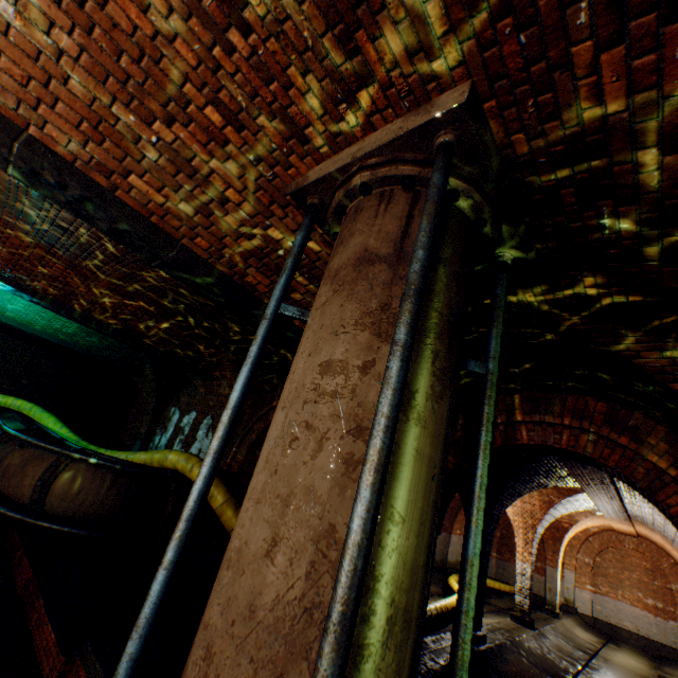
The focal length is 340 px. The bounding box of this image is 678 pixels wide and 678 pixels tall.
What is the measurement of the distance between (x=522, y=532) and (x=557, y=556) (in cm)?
510

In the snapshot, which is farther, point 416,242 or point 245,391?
point 245,391

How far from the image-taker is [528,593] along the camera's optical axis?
11.7m

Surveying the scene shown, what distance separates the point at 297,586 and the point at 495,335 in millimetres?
1884

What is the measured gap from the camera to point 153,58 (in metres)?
2.04

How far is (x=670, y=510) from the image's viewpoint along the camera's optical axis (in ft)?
12.1

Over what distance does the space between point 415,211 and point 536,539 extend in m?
14.8

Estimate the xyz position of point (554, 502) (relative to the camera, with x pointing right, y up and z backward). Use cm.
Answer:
(741, -562, -1165)

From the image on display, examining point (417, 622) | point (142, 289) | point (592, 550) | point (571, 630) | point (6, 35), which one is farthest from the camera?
point (592, 550)

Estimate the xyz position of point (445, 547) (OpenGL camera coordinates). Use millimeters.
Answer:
(5663, -11072, -18031)

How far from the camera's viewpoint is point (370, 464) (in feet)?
4.03

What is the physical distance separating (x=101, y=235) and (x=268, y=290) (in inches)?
88.4

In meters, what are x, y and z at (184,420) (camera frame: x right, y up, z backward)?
(-5.10, -2.68, -11.22)

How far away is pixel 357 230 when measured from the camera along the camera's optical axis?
2150mm

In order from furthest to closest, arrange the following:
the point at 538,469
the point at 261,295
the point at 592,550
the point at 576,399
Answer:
the point at 592,550 → the point at 538,469 → the point at 576,399 → the point at 261,295

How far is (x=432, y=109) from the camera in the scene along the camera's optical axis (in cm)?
185

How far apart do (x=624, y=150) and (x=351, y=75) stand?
1.51 meters

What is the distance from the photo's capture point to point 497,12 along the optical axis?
1480mm

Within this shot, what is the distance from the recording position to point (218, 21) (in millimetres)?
1822

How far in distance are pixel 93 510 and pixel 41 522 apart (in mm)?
678

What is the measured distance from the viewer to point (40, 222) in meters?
4.55

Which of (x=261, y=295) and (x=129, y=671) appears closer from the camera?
(x=129, y=671)

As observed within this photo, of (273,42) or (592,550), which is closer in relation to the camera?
(273,42)
